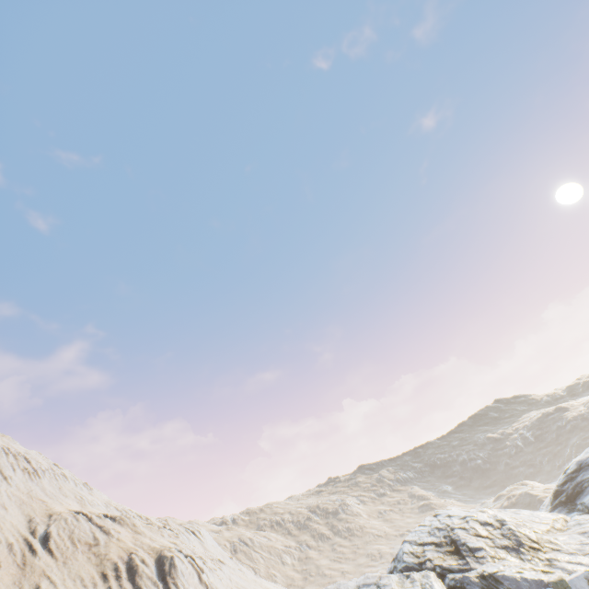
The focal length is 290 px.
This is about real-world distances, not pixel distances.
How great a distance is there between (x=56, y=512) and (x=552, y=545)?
2262 inches

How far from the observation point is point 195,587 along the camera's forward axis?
106 feet

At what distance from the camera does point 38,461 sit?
189ft

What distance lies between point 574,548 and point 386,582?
42.8 feet

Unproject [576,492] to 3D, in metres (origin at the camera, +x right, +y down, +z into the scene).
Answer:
(27.99, 19.68, 29.22)

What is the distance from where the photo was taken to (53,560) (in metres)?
32.7

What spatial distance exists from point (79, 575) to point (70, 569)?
1.57 m

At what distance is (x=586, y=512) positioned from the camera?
2531 centimetres

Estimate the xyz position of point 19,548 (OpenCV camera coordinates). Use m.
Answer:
(-30.84, 28.46, 33.06)

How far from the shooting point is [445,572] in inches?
770

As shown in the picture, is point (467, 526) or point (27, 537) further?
point (27, 537)

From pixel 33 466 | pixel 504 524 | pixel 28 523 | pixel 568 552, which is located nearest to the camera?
pixel 568 552

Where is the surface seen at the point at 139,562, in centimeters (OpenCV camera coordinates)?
(-1780, 3080, 3381)

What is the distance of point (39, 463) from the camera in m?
56.6

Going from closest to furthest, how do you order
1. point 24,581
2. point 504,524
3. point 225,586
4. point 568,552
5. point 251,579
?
point 568,552
point 504,524
point 24,581
point 225,586
point 251,579

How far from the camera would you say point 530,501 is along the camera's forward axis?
68688 mm

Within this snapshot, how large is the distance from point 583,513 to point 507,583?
16711 mm

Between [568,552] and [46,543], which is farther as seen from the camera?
[46,543]

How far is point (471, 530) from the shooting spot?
23.0m

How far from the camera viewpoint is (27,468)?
51.8 metres

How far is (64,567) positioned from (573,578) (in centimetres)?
4528

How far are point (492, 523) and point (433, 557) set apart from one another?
21.5 ft
